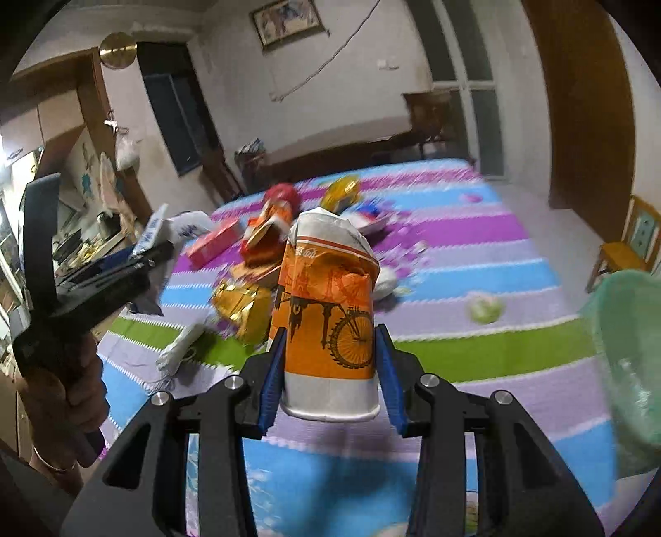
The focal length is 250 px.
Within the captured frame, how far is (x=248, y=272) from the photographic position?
33.0 centimetres

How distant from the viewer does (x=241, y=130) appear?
2.146 meters

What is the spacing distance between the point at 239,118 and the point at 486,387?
271.7 cm

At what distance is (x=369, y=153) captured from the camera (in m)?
1.051

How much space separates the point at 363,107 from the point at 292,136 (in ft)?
2.355

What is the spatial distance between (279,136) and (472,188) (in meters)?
2.195

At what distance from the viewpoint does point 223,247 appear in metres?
0.498

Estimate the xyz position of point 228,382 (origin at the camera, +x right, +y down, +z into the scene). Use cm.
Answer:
(-3.6, 3.7, 7.5)

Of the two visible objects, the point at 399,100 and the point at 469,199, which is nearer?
the point at 469,199

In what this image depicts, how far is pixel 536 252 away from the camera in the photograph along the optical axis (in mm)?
245

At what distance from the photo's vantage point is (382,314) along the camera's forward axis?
25.0cm

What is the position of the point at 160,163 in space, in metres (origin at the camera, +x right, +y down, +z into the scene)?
(-1.193, -0.757, 1.332)

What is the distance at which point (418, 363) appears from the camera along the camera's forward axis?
0.089 metres

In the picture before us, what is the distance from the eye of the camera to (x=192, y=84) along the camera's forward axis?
1.638m

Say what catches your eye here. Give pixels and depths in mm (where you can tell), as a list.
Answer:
- green bin (628, 364)
- gold wrapper (244, 305): 266 mm

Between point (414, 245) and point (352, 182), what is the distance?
211mm

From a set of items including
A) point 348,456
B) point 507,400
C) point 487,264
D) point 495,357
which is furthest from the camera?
point 487,264

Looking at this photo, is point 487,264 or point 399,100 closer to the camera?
point 487,264
